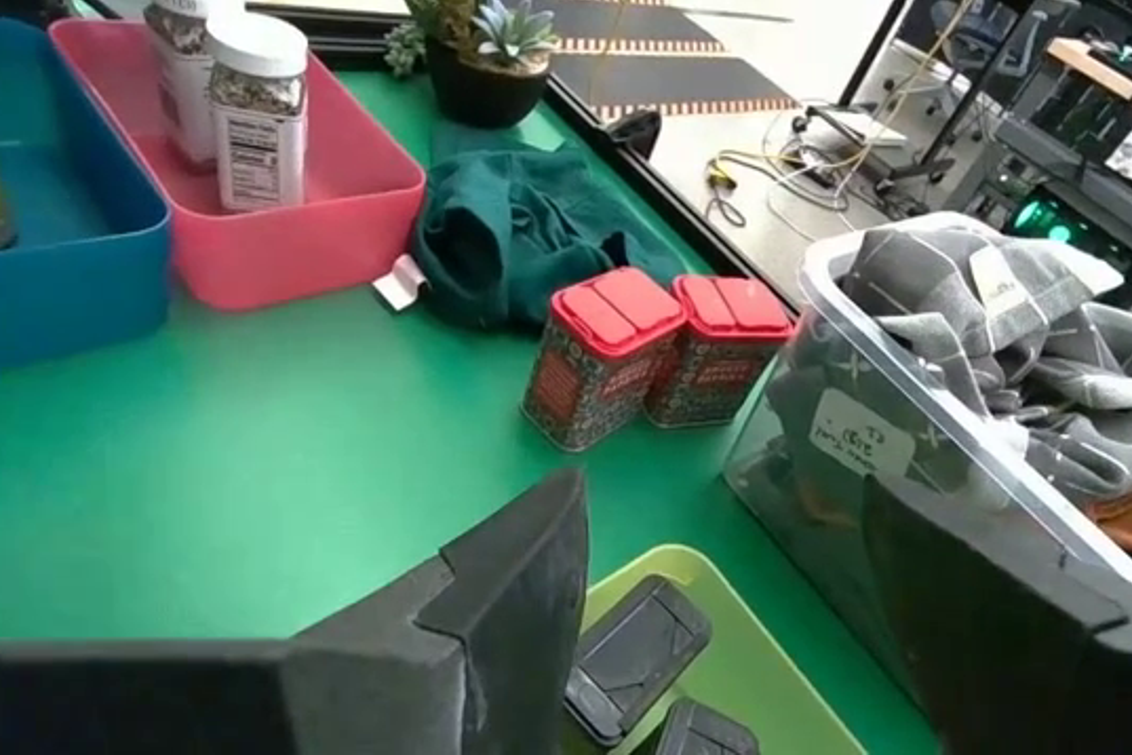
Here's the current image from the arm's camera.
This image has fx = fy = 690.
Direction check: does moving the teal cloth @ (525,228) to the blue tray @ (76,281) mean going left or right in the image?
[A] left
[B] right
A

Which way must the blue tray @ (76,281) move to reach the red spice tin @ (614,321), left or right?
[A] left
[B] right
B

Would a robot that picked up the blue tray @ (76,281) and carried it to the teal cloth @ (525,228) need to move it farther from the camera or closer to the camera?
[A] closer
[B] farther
B

